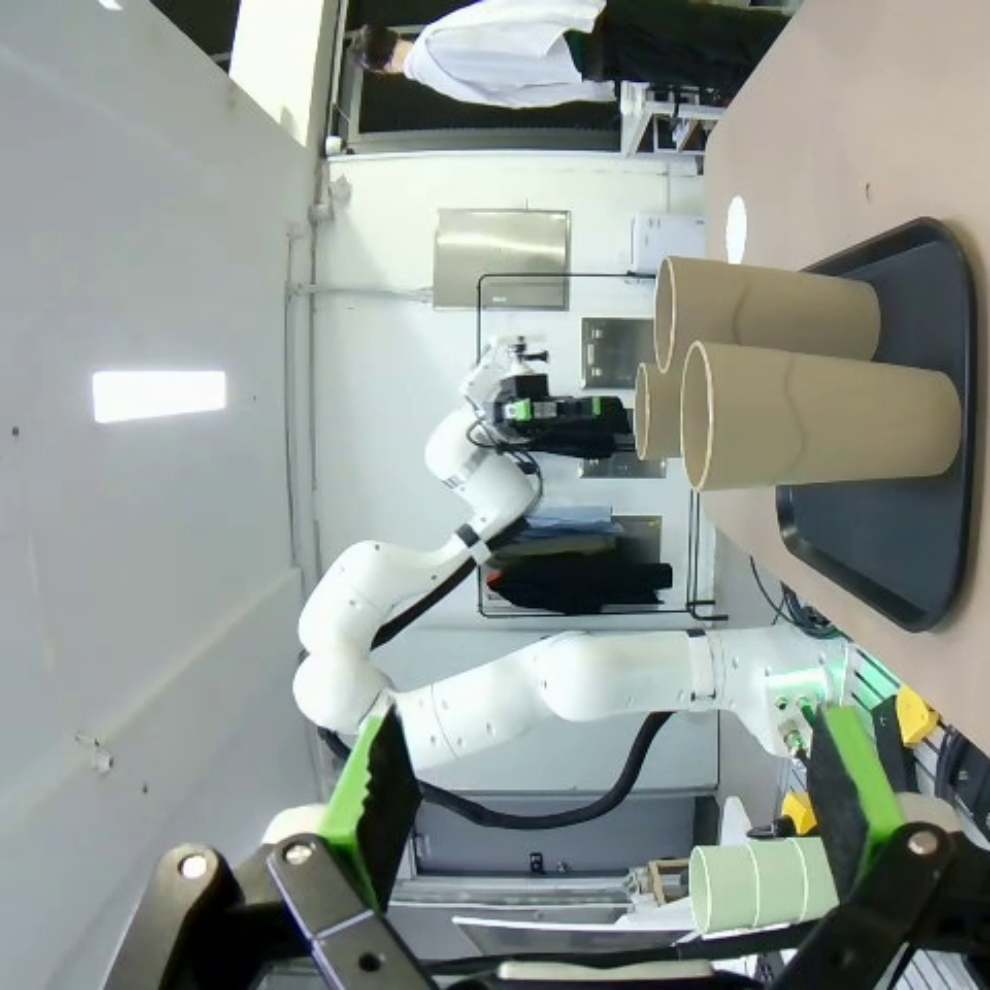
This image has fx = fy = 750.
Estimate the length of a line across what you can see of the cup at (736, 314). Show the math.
Actual span ≈ 16.7 cm
Endpoints: (656, 314), (879, 314)
Span in the image = 879 - 656 = 223 px
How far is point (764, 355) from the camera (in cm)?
39.9
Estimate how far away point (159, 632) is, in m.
2.466
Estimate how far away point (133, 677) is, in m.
2.250
